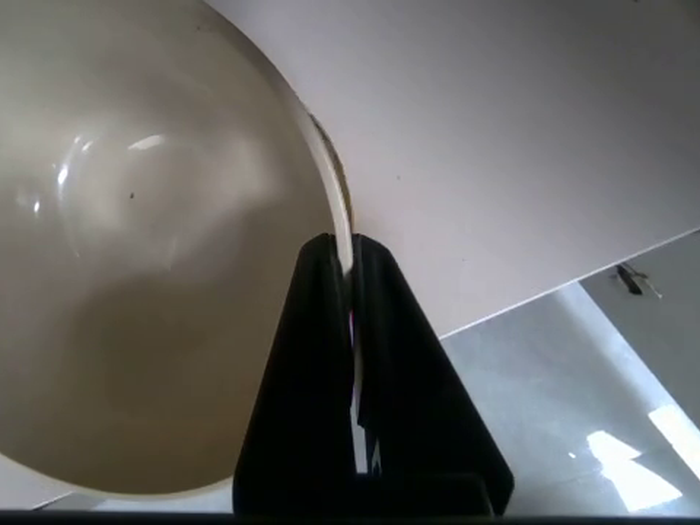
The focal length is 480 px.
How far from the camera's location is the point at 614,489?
57.9 cm

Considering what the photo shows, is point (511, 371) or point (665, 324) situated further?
point (511, 371)

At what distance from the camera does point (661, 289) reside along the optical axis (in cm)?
36.5

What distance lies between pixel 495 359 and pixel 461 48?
1.462 ft

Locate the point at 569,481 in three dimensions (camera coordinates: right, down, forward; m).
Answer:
(0.257, 0.259, 0.583)

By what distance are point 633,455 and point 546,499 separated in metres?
0.111

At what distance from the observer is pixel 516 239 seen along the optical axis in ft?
0.779

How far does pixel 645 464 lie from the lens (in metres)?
0.576

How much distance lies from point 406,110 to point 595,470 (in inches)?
21.20

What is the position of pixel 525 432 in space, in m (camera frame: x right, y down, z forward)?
(0.210, 0.205, 0.591)

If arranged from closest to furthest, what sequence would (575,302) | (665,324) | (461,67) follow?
(461,67) → (665,324) → (575,302)

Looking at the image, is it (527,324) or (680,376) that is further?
(527,324)

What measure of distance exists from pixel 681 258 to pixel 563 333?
11.05 inches

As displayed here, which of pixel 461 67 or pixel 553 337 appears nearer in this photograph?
pixel 461 67

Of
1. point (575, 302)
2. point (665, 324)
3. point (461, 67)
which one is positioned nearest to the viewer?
point (461, 67)

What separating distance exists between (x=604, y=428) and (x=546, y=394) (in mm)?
73

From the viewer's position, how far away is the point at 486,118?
0.759 ft

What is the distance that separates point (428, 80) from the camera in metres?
0.231

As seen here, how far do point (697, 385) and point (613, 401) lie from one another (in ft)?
0.582

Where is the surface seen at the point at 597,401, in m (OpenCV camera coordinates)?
(0.288, 0.163, 0.582)

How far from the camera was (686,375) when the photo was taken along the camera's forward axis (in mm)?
421

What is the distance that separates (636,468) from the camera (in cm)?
57.8

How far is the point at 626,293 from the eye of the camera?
1.357ft
